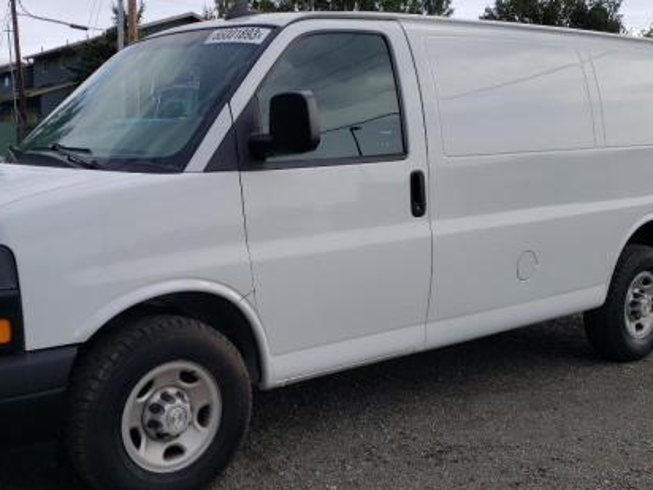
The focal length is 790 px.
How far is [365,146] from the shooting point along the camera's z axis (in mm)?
3876

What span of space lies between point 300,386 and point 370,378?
0.47 metres

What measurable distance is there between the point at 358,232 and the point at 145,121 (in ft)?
3.69

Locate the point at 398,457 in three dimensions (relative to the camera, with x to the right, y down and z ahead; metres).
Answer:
(0.35, 1.05, 3.90)

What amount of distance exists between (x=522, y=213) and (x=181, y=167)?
6.99 ft

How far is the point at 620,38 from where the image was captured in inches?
214

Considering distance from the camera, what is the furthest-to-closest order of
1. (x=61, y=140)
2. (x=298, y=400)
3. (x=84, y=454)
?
1. (x=298, y=400)
2. (x=61, y=140)
3. (x=84, y=454)

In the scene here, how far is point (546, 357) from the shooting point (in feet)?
18.7

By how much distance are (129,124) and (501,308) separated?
227 cm

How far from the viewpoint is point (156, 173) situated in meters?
3.27

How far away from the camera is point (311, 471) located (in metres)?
3.72

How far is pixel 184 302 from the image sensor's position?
11.2 feet

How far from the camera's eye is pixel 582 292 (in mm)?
5028

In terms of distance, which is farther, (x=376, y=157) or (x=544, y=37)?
(x=544, y=37)

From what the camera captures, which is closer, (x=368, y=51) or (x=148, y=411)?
(x=148, y=411)

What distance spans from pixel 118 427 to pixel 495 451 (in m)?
1.93

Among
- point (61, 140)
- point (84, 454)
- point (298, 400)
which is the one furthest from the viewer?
point (298, 400)

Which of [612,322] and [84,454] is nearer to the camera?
[84,454]

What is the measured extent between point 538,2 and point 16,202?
4557cm

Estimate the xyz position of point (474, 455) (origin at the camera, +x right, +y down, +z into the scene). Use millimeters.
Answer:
(731, 1042, 3926)

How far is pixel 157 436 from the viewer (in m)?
3.27

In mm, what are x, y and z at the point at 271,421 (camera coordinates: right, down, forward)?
(-306, 982, 4391)

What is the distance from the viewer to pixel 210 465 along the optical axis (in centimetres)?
339
